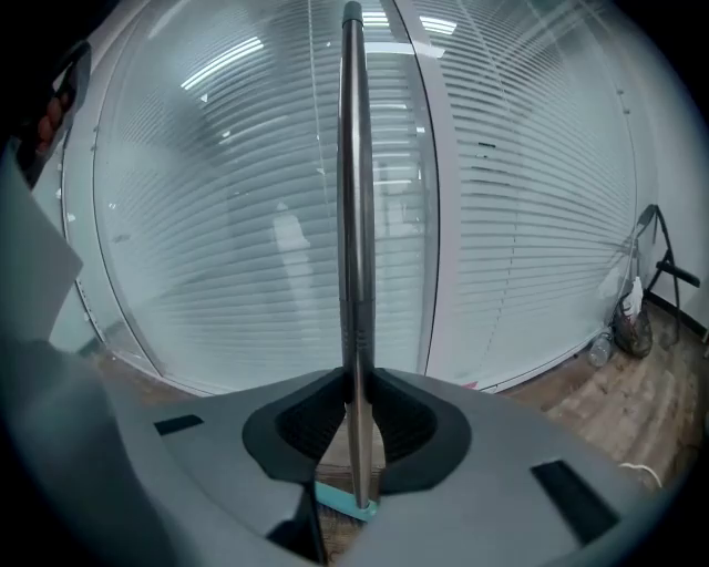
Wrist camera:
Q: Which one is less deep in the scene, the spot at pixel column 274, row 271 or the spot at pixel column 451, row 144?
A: The spot at pixel column 451, row 144
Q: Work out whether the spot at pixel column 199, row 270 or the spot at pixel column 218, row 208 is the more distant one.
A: The spot at pixel column 199, row 270
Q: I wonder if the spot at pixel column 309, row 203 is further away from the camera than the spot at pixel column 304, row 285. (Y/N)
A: N
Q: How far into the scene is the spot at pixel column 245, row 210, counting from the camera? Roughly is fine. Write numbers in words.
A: Twenty-three centimetres
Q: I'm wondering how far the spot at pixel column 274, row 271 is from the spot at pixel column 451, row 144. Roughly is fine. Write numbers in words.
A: Thirty-four centimetres
